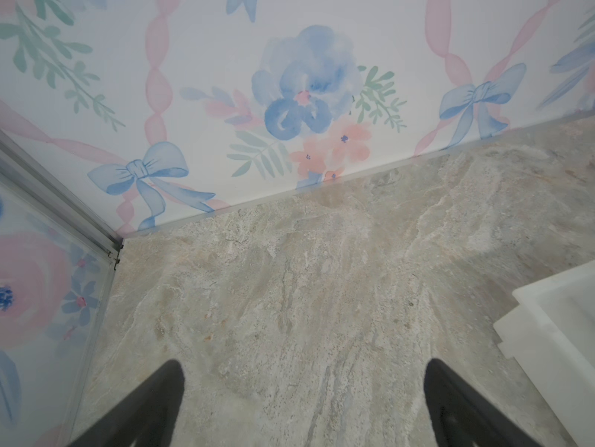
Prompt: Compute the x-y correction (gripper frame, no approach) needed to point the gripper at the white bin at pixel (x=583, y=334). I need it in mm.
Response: Right: 284mm, down: 121mm

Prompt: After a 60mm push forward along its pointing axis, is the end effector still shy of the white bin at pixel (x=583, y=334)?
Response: Yep

